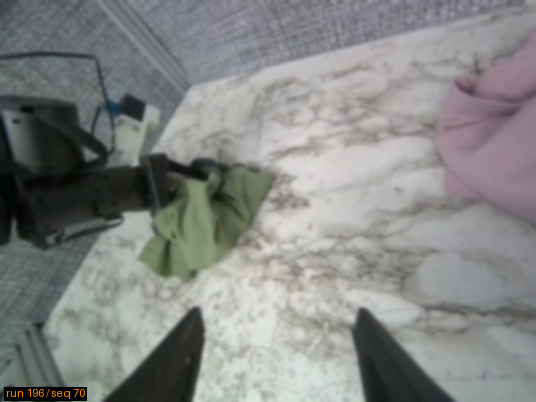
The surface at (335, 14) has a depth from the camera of 41.9 centimeters.
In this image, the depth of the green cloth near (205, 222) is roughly 30.6 centimeters.
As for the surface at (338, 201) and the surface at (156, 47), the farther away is the surface at (156, 47).
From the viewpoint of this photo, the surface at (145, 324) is 38.2 centimeters away.
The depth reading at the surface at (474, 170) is 18.6 centimeters.
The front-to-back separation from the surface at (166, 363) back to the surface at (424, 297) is 13.8 centimeters.
